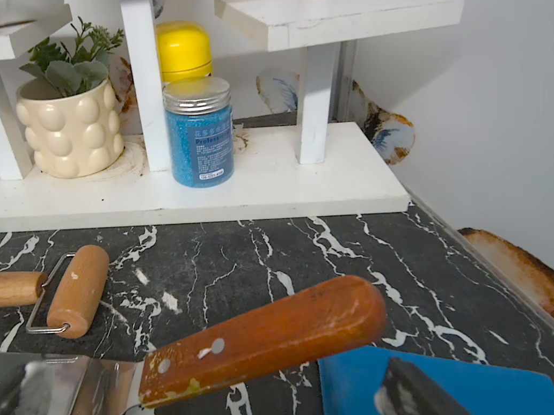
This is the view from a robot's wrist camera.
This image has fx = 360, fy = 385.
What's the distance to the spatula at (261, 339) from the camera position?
Around 155 millimeters
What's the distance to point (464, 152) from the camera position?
Around 395 millimeters
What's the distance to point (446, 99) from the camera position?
Around 406 millimeters
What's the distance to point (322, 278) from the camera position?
Around 294 millimeters
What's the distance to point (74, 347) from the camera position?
Around 234 millimeters
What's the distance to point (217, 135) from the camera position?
Around 320 millimeters
